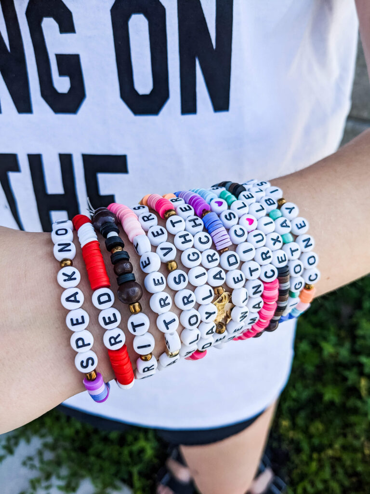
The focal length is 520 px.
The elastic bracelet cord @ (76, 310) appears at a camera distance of 0.159 m.
